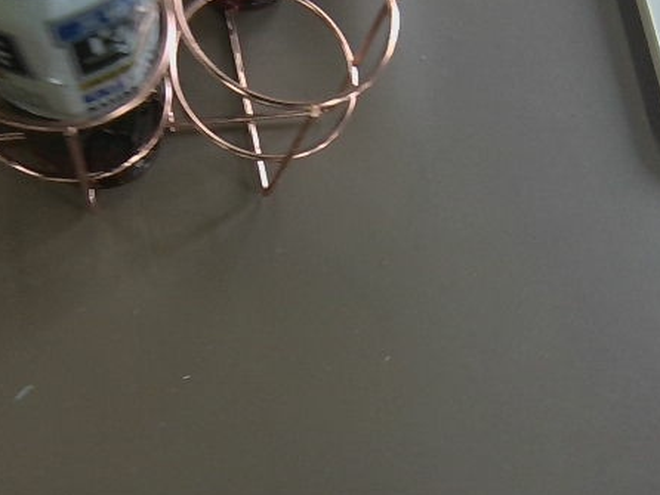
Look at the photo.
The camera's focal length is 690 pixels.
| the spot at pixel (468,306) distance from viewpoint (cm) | 37 |
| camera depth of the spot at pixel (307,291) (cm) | 35 |
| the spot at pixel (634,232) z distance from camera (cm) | 41 |
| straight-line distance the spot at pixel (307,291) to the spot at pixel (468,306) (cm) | 9 |
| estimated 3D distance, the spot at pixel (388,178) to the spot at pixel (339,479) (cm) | 16 |
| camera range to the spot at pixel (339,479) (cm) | 34 |
